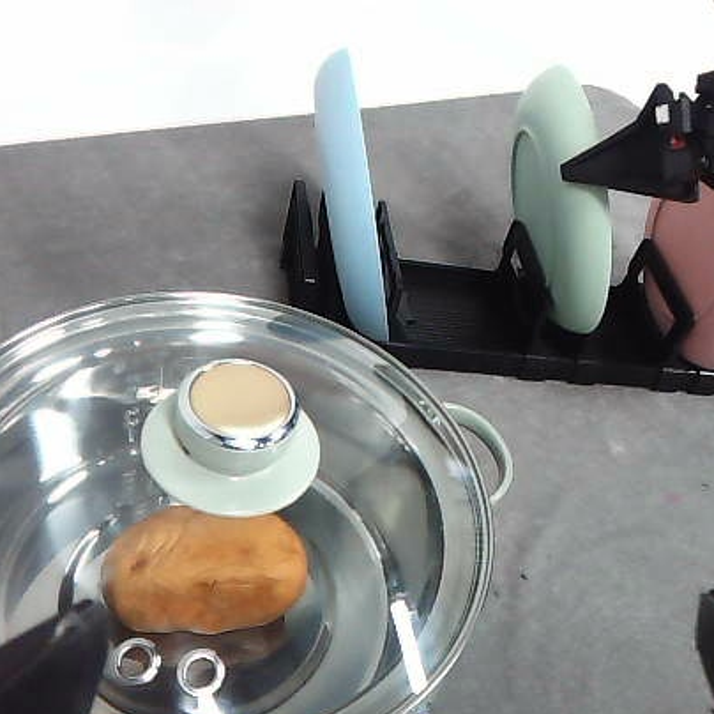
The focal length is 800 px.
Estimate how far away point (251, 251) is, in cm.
67.9
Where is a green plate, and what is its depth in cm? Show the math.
Position in the image: (564, 216)
Endpoints: (540, 76), (580, 330)
Span in pixels = √((580 - 540)² + (330 - 76)²) = 257 px
Real span ≈ 18.7 cm
Depth = focal length × real span / span in pixels = 800 × 18.7 / 257 = 58.2 cm
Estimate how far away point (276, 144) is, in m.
0.800
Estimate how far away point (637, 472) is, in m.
0.628
